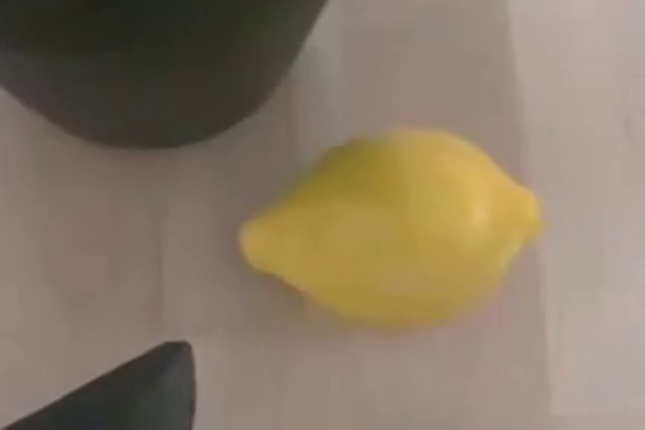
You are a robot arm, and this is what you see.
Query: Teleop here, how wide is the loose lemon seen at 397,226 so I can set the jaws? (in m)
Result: ~0.047 m.
